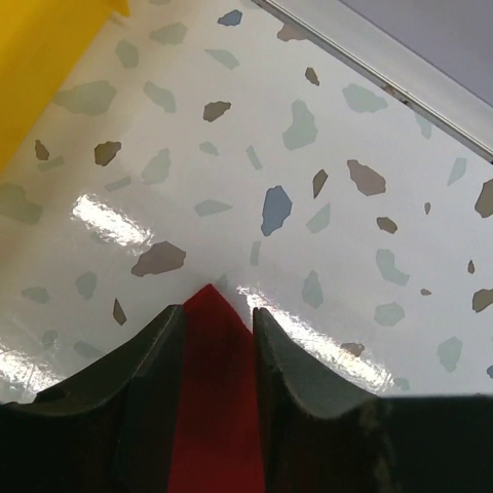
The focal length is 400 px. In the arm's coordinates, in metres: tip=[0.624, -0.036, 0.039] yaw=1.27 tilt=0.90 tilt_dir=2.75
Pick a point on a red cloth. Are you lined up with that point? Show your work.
Red cloth: pixel (216, 459)
Spot straight below the gripper: (214, 310)
Error right in the image ≈ 0.001 m
Error up in the image ≈ -0.061 m
Image right, in the arm's axes = (cos(yaw), sin(yaw)) = (cos(1.27), sin(1.27)) = (0.296, 0.955)
Image up, in the arm's axes = (-sin(yaw), cos(yaw)) = (-0.955, 0.296)
Move = error right · image right + error up · image up = 0.001 · (0.296, 0.955) + (-0.061) · (-0.955, 0.296) = (0.059, -0.017) m
Goal = tip + move = (0.624, -0.036) + (0.059, -0.017) = (0.683, -0.053) m
Distance to move = √(0.059² + (-0.017)²) = 0.061 m
Lined up (within 0.02 m)? 0.061 ≥ 0.02, so no
